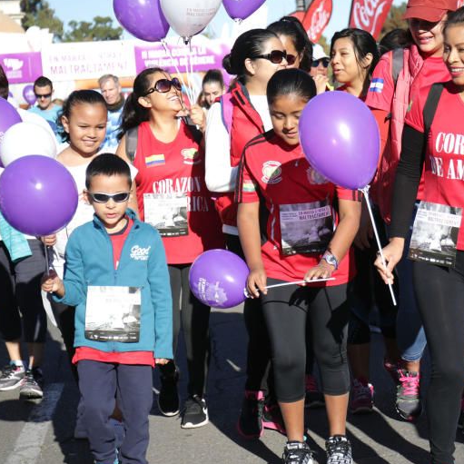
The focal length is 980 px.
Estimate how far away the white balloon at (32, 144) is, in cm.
517.2
